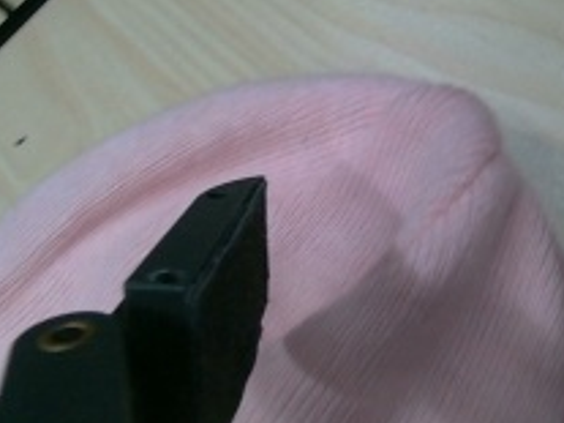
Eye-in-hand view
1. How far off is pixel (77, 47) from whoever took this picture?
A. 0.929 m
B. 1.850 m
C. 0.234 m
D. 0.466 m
C
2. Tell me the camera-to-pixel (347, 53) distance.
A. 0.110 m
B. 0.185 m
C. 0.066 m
B
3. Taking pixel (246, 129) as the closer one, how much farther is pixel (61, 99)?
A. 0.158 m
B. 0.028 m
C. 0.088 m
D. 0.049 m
C
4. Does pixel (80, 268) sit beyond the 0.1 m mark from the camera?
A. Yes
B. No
A
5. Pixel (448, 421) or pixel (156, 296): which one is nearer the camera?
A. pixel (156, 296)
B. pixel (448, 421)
A
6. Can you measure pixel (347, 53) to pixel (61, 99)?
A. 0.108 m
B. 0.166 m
A
